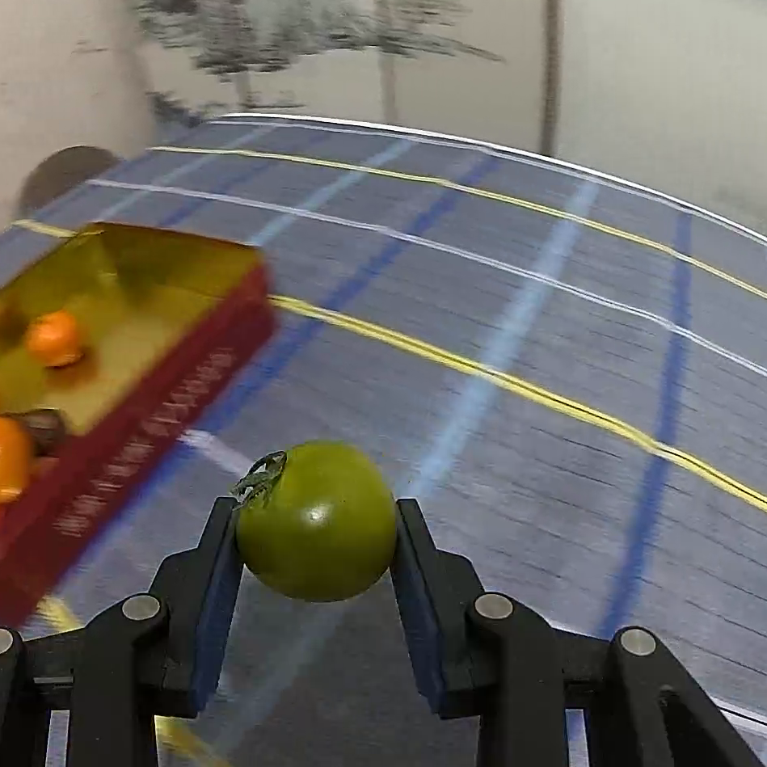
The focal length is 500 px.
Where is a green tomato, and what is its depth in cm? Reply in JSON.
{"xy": [316, 521], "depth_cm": 9.7}
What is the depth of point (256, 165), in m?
0.503
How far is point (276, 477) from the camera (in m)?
0.103
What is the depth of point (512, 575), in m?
0.174
